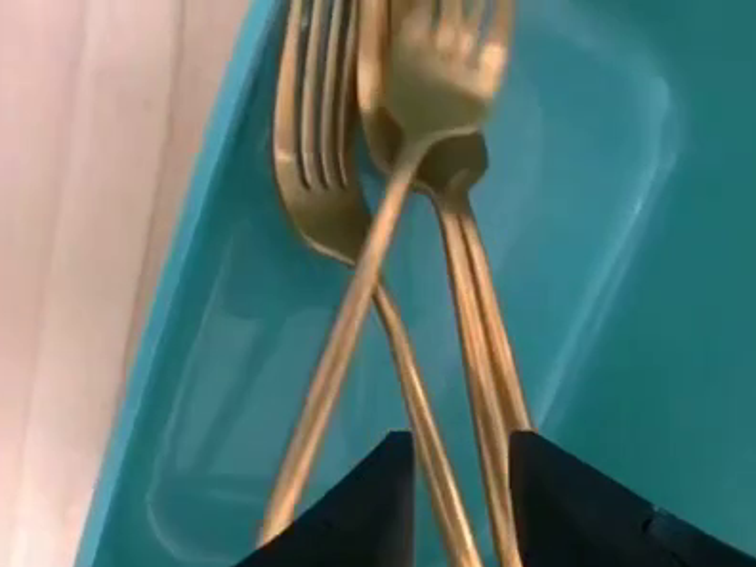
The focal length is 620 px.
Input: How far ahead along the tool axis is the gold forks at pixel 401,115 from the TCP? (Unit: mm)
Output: 38 millimetres
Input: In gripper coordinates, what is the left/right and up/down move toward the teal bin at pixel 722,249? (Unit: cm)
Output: right by 7 centimetres, then up by 2 centimetres
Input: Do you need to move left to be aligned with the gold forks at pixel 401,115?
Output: yes
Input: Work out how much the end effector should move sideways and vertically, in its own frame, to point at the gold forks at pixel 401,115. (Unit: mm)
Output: left by 12 millimetres, then up by 56 millimetres
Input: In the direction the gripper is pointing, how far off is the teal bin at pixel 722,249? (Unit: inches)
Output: 3 inches
